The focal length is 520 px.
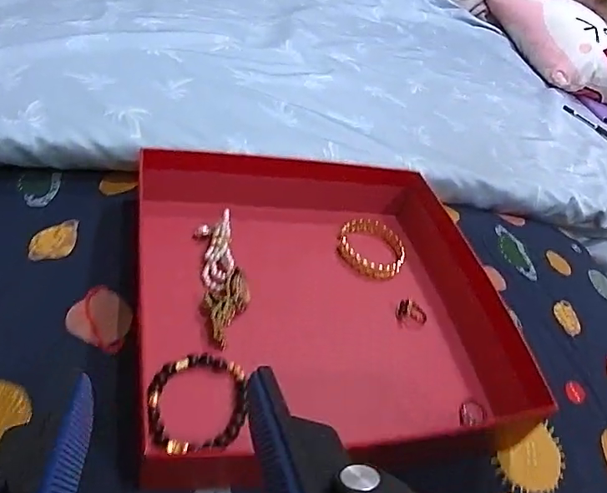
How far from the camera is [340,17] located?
842 mm

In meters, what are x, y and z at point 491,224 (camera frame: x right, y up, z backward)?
(0.201, 0.023, -0.518)

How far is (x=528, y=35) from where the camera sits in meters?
1.048

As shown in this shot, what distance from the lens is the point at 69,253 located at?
1.073 feet

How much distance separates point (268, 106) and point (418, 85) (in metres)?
0.287

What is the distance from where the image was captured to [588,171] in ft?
2.193

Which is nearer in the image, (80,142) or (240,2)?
(80,142)

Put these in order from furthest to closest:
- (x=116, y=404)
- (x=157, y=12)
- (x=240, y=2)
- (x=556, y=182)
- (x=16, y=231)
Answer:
(x=240, y=2) → (x=157, y=12) → (x=556, y=182) → (x=16, y=231) → (x=116, y=404)

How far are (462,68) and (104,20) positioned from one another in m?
0.592

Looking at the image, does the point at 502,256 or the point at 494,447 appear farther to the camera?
the point at 502,256

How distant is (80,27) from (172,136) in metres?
0.257

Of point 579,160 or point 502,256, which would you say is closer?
point 502,256

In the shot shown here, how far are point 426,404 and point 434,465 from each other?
1.78 inches

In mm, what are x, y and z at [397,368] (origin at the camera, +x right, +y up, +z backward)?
(65, -80, -336)

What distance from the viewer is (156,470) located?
0.207m

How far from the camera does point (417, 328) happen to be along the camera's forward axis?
14.55 inches

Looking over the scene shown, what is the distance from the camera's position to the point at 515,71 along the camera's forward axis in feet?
3.217

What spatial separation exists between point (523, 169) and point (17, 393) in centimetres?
56.9

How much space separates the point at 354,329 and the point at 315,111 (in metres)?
0.250

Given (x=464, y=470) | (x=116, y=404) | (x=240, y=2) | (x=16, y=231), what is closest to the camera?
(x=116, y=404)

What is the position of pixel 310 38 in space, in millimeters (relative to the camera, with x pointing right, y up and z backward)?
(21, 295, -697)

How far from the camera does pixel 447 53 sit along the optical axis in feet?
2.910

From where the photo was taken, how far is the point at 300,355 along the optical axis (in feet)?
1.056
